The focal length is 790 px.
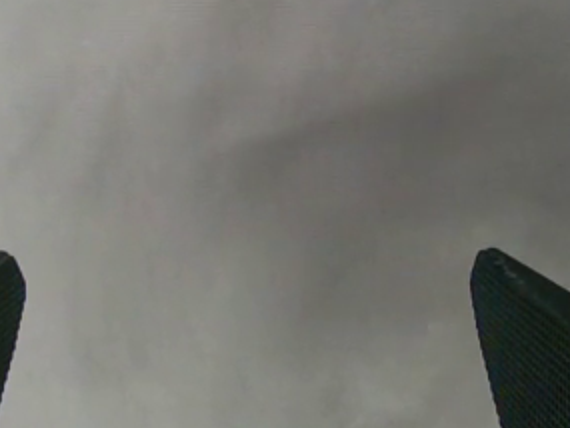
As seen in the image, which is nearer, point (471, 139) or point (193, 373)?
point (471, 139)

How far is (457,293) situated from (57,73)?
0.11m

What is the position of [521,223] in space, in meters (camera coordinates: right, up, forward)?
(0.052, -0.002, 0.175)

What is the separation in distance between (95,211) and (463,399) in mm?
105

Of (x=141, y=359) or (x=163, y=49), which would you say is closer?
(x=163, y=49)

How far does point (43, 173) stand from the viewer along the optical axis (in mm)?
206

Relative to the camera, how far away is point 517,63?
6.40 inches

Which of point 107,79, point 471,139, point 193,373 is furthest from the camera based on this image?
point 193,373

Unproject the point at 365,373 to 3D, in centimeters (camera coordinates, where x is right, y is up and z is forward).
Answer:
(2.0, -4.0, 20.0)

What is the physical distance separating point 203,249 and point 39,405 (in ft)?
0.26

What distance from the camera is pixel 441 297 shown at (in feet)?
0.61

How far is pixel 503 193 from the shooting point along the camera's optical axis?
0.17 meters

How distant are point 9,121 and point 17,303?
73 millimetres

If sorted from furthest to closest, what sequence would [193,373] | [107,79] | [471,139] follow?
[193,373], [107,79], [471,139]

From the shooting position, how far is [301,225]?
0.19m

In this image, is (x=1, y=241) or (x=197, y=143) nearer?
(x=197, y=143)

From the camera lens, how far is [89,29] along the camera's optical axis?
0.19 metres

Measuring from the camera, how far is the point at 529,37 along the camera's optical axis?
160 mm

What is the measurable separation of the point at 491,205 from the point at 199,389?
0.10 meters

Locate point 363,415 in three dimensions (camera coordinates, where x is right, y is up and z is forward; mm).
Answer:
(20, -51, 205)

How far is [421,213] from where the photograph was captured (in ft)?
0.59

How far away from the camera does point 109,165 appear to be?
7.87 inches
